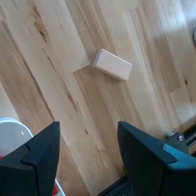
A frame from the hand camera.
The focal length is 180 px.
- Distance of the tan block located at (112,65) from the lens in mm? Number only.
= 280
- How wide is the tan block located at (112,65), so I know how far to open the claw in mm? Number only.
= 32
